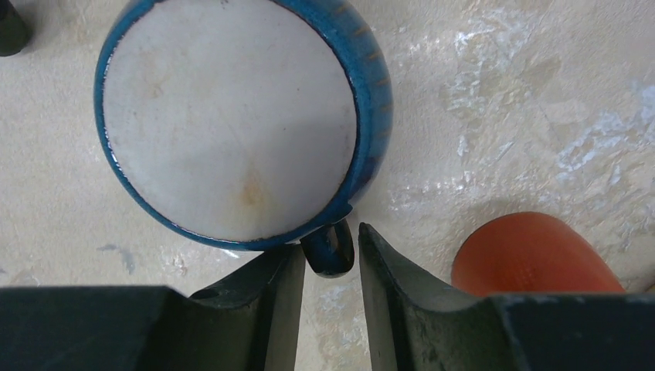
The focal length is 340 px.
**How far is it from the surface at column 493, row 31 over to the surface at column 573, row 208?**
0.090 m

**From the camera's viewpoint, is the surface at column 349, row 46 closer in than the surface at column 573, row 208? Write 1 for yes and 0 for no.**
1

**How far apart are the surface at column 535, row 87 and the surface at column 448, row 153 in real space, point to point?**
0.043 m

**What distance separates the surface at column 495, row 115 from the surface at column 415, row 95?**
0.035 m

